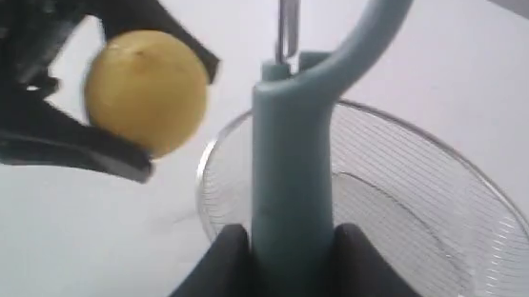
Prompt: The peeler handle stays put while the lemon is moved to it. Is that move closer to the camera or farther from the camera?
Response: closer

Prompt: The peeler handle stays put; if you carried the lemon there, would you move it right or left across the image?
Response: right

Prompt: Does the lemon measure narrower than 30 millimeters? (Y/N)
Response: N

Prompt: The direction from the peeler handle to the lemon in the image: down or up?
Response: up

